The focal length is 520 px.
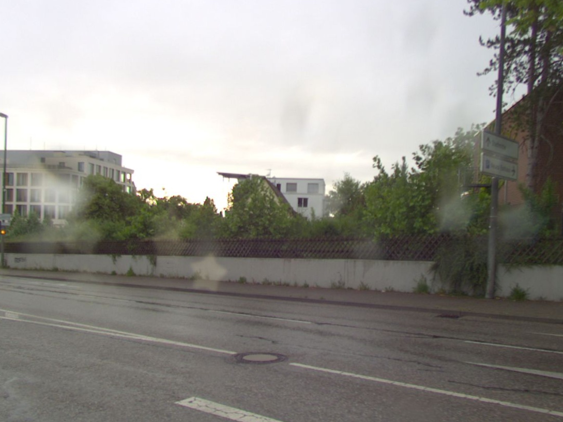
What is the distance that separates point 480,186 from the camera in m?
33.2

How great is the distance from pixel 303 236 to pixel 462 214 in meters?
6.29

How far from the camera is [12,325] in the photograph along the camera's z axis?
9.68m

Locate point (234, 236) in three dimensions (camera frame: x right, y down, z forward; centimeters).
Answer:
(-192, 104, 2093)

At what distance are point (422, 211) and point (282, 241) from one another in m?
4.99

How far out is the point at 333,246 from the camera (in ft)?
55.0

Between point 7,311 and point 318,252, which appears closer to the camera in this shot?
point 7,311

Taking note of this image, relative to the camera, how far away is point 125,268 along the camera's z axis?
951 inches

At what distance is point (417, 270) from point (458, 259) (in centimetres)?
126

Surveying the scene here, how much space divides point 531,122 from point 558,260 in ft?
37.0

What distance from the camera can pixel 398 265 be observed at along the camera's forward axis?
1524cm

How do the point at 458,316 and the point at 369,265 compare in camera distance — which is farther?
the point at 369,265

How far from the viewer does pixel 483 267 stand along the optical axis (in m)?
13.5

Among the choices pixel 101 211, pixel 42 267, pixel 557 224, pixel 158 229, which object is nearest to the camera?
pixel 557 224

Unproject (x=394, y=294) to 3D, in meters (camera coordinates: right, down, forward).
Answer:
(3.31, 2.40, 15.24)

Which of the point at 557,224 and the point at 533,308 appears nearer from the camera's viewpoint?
the point at 533,308

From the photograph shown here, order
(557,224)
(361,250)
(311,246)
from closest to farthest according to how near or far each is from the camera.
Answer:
(557,224) < (361,250) < (311,246)

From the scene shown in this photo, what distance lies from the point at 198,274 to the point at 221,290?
333cm

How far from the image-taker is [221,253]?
20.1 m

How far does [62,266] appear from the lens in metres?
28.2

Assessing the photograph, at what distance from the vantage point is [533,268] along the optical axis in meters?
13.0

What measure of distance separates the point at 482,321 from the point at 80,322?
27.3 ft

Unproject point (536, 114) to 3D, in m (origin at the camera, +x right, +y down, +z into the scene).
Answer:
(11.06, -4.02, 23.14)
